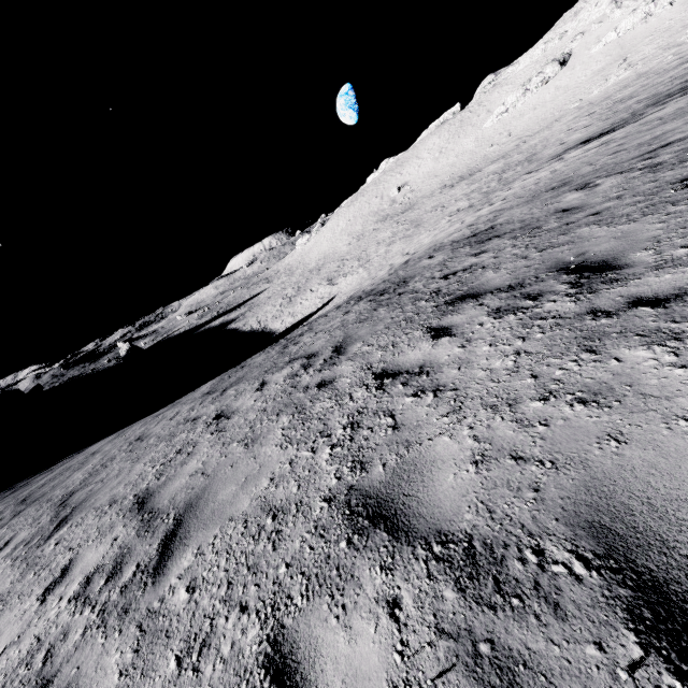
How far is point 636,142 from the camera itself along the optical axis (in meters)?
10.4

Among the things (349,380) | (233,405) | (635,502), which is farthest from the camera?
(233,405)

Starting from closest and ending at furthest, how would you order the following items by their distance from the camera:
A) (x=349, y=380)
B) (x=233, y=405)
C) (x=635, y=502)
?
(x=635, y=502), (x=349, y=380), (x=233, y=405)

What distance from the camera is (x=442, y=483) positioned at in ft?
8.26

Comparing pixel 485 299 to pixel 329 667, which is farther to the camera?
pixel 485 299

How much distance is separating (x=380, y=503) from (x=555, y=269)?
13.6 ft

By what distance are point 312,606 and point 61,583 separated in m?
3.89

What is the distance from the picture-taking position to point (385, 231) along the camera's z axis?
5097 cm

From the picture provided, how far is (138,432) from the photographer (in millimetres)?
10438

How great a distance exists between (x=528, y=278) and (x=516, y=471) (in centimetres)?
361

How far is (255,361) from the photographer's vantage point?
1232 centimetres

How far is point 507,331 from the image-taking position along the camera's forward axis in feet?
13.0

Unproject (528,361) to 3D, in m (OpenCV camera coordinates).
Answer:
(1.75, 0.17, 3.27)

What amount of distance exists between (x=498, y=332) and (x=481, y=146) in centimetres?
6347

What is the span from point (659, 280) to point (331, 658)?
4185 millimetres

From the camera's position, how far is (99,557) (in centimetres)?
417

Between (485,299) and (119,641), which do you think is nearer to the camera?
(119,641)

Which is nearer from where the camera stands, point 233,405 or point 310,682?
point 310,682

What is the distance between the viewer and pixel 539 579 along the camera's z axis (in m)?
1.69

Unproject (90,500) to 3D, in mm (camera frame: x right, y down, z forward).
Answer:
(-4720, 2916, 6414)

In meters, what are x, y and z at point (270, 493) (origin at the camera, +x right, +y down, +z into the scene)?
(-0.76, 1.54, 3.53)

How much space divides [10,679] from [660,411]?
564cm

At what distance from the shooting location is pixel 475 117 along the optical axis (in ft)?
206
